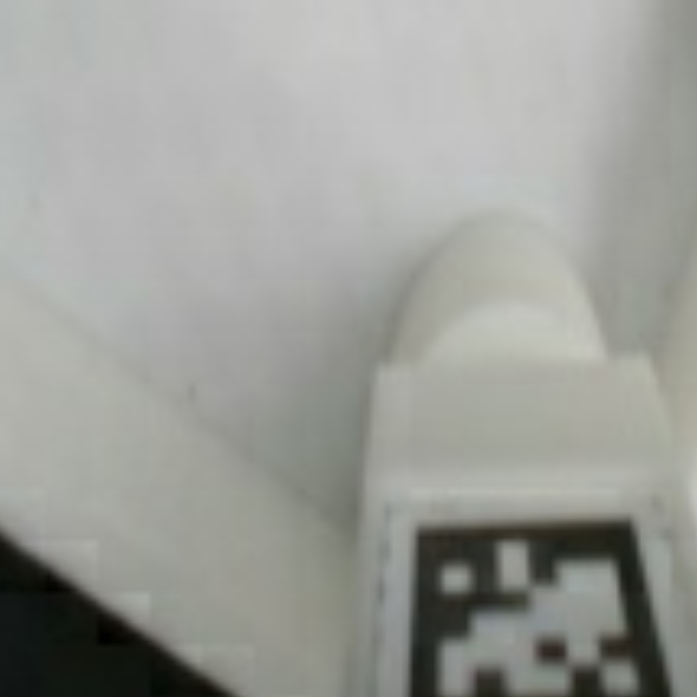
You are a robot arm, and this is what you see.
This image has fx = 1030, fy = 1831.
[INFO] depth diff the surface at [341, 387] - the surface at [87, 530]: 0.021 meters
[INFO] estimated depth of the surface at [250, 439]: 0.156 meters
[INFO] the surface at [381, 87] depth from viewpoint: 0.145 meters
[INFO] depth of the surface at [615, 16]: 0.141 meters
